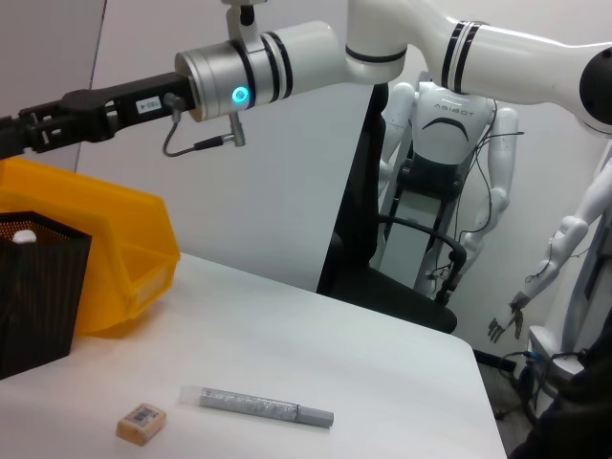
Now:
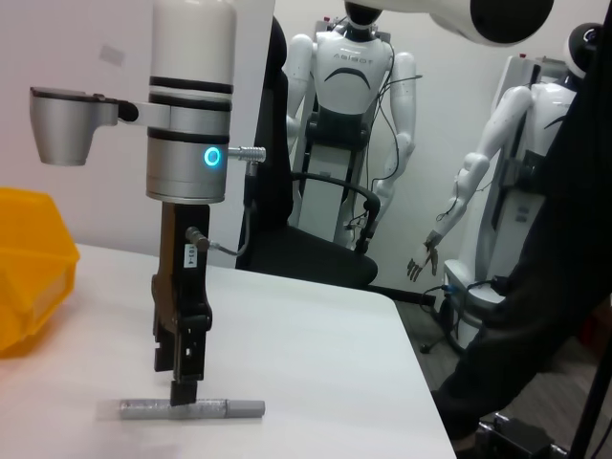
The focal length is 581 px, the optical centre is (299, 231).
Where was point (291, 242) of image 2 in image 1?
[370, 283]
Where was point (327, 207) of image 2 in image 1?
[411, 253]
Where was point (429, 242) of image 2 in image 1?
[515, 303]
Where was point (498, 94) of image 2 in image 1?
[603, 159]
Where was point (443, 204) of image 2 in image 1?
[533, 266]
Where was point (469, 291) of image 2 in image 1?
[554, 361]
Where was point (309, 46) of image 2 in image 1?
[411, 94]
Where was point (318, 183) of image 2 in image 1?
[405, 228]
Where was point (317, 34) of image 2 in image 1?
[420, 84]
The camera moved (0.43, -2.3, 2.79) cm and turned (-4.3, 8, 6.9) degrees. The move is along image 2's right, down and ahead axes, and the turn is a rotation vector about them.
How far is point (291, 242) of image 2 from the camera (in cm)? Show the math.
In image 1: (370, 283)
Lens distortion: small
Corrected for the turn = (370, 283) rotated by (4.3, -8, -6.9) degrees = (292, 235)
Disparity in y = 235 − 242 = -7 px, too small to triangulate
Depth by eye ≈ 207.2 cm
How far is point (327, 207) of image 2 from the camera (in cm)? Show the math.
In image 1: (411, 253)
Lens distortion: small
Corrected for the turn = (411, 253) rotated by (4.3, -8, -6.9) degrees = (328, 201)
Disparity in y = 201 − 207 = -6 px, too small to triangulate
Depth by eye ≈ 266.0 cm
